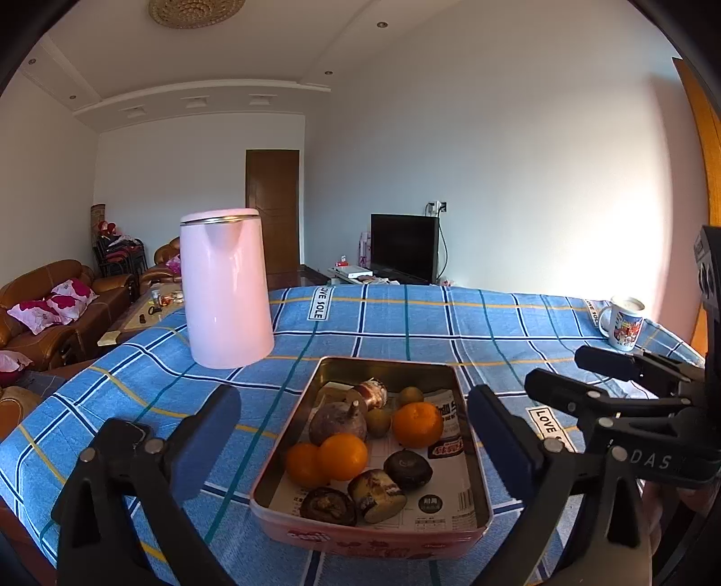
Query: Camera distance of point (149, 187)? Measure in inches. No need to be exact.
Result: about 115 inches
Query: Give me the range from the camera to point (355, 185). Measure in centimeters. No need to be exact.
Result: about 273 centimeters
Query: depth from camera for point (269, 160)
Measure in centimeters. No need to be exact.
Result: about 379 centimeters
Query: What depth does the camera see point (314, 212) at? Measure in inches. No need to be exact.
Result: about 153 inches
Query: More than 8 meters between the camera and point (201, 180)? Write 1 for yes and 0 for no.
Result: 0
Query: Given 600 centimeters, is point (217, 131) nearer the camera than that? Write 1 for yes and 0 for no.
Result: 1
